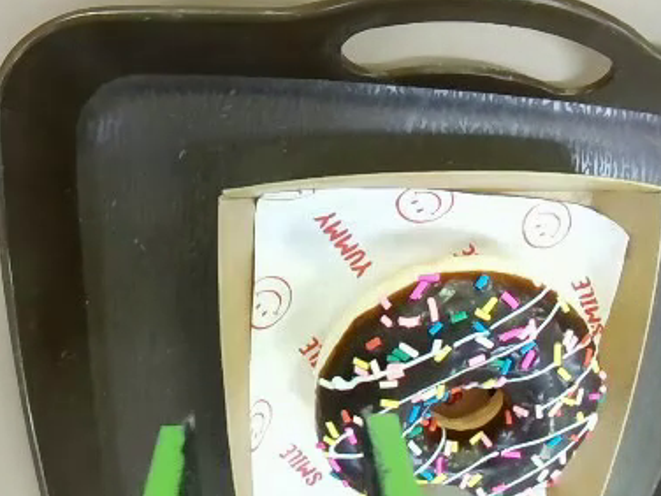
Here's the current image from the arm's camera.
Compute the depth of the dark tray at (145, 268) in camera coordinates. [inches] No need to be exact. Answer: 8in
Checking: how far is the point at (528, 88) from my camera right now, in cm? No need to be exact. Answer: 21cm
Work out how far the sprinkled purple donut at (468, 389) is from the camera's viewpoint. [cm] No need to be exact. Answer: 18cm
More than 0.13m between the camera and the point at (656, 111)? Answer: Yes
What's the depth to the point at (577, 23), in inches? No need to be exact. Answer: 7in
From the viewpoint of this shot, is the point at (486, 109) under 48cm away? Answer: Yes
